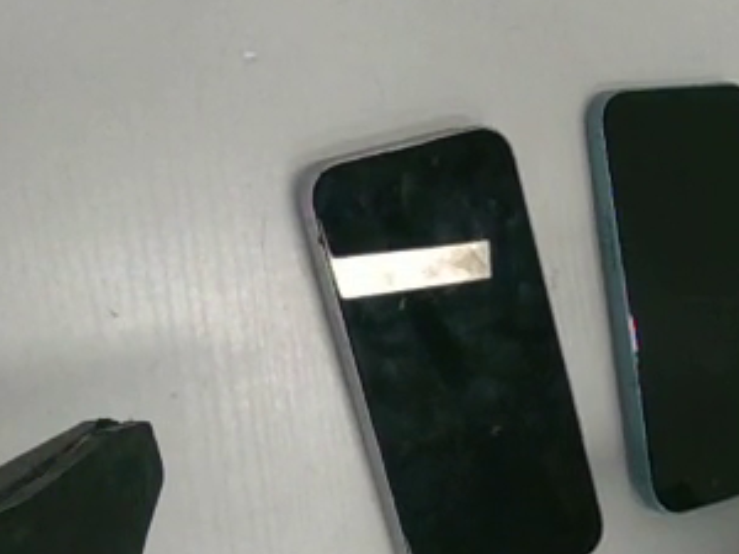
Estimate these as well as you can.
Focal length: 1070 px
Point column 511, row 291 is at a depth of 34 cm.
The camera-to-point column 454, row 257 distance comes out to 33 cm.
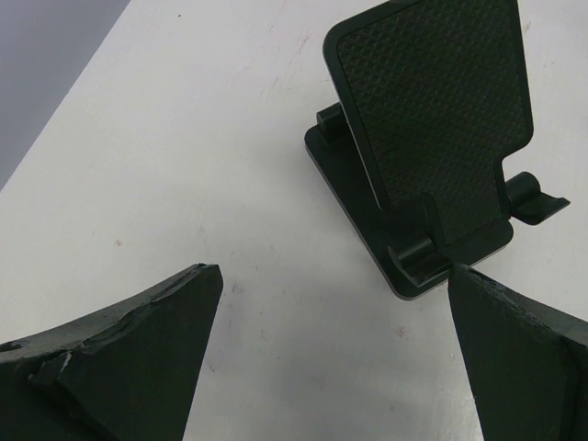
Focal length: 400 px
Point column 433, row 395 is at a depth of 19 cm.
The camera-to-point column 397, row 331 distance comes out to 20 cm.
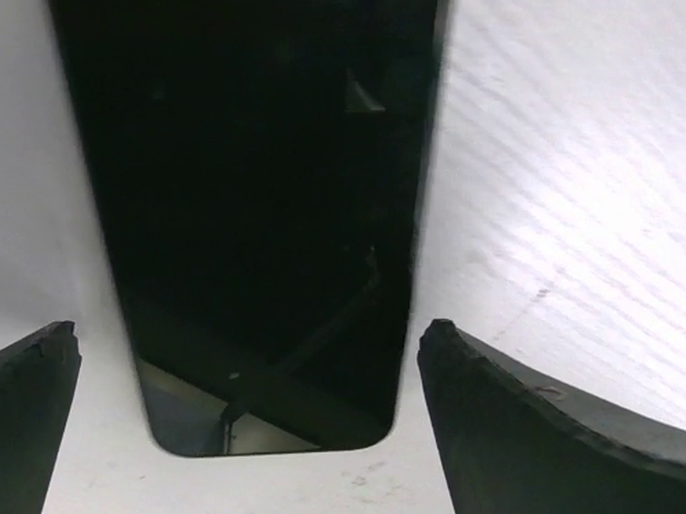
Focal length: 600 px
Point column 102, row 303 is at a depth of 15 cm.
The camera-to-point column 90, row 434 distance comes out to 17 cm.
